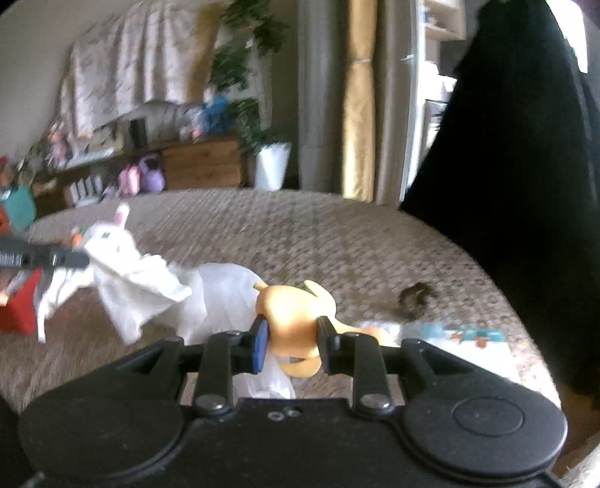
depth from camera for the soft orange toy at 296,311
13.7 centimeters.
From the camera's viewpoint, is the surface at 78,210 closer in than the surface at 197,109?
Yes.
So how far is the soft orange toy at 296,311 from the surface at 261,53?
191.1 centimeters.
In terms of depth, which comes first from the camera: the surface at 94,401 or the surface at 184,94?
The surface at 94,401.
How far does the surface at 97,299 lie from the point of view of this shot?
35.2 centimeters.
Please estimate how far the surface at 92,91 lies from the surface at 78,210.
148.2 centimeters.
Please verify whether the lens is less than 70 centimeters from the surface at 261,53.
No.
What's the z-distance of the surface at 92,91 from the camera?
136.8 centimeters.
